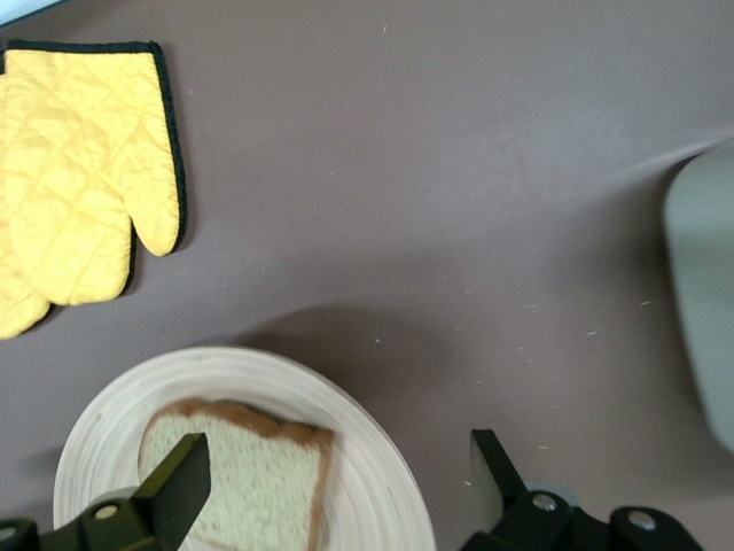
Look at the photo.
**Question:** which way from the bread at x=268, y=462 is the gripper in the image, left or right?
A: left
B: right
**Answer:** B

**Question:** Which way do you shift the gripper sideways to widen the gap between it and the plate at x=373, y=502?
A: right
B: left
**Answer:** B

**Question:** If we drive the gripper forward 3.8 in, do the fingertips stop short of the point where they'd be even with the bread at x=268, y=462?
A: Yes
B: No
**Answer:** A

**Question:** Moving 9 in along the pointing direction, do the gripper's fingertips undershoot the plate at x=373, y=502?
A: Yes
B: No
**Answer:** B

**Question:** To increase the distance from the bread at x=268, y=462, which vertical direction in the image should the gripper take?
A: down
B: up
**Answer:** B

